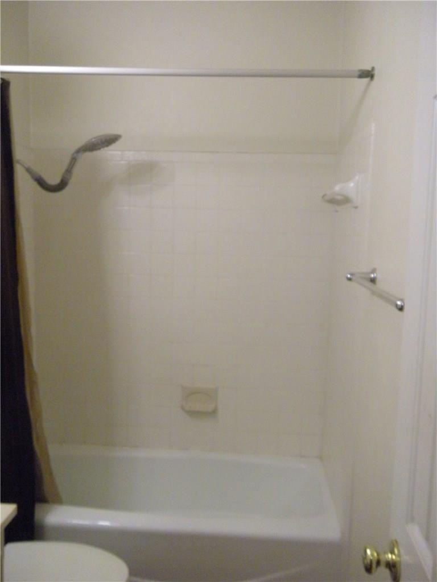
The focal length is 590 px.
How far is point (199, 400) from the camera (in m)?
2.88
